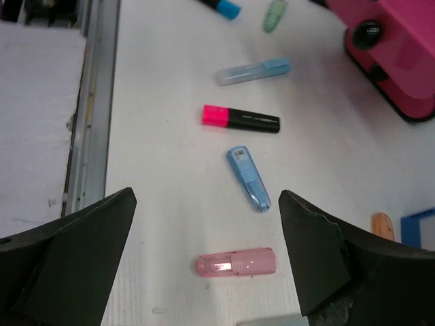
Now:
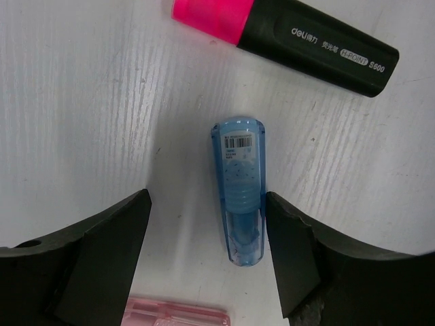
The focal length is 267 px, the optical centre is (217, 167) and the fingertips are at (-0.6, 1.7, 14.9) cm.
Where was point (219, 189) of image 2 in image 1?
[237, 176]
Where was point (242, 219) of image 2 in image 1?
[253, 183]
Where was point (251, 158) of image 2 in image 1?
[246, 158]
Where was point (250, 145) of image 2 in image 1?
[244, 153]
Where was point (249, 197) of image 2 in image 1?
[252, 174]
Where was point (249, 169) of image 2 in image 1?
[247, 162]
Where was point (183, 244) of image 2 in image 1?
[229, 213]
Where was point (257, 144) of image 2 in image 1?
[246, 152]
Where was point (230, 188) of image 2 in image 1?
[243, 171]
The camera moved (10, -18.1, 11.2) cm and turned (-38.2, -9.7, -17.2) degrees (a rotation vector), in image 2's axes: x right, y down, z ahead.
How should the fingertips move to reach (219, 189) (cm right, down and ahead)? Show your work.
In image 1: (237, 176)
Lens distortion: small
With the camera's turn undone = (237, 176) rotated by (38.2, 9.7, 17.2) degrees = (322, -13)
Disparity in y = -13 - 189 = -202 px
Pixels from centre = -13 - 167 = -180 px
Depth = (focal length * move down - pixels from centre * move ahead) / disparity = (267 * (-18.1) - (-180) * 11.2) / (-202) = (-4832.7 - (-2016)) / (-202) = -2816.7 / (-202) = 13.9 cm
Right of the camera = (x - centre x) * depth / focal length = (219 - 217) * 13.9 / 267 = 0.1 cm
Down from the camera = (y - centre y) * depth / focal length = (189 - 167) * 13.9 / 267 = 1.1 cm
Offset = (right, down, depth) - fingertips = (0.1, 1.1, 13.9) - (-0.6, 1.7, 14.9) = (0.7, -0.6, -1.0) cm
Between the fingers? maybe
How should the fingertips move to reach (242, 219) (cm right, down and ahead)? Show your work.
In image 1: (253, 183)
Lens distortion: small
With the camera's turn undone = (253, 183) rotated by (38.2, 9.7, 17.2) degrees = (338, 3)
Disparity in y = 3 - 219 = -216 px
Pixels from centre = 3 - 167 = -164 px
Depth = (focal length * move down - pixels from centre * move ahead) / disparity = (267 * (-18.1) - (-164) * 11.2) / (-216) = (-4832.7 - (-1836.8)) / (-216) = -2995.9 / (-216) = 13.9 cm
Right of the camera = (x - centre x) * depth / focal length = (242 - 217) * 13.9 / 267 = 1.3 cm
Down from the camera = (y - centre y) * depth / focal length = (219 - 167) * 13.9 / 267 = 2.7 cm
Offset = (right, down, depth) - fingertips = (1.3, 2.7, 13.9) - (-0.6, 1.7, 14.9) = (1.9, 1.0, -1.0) cm
Between the fingers? yes
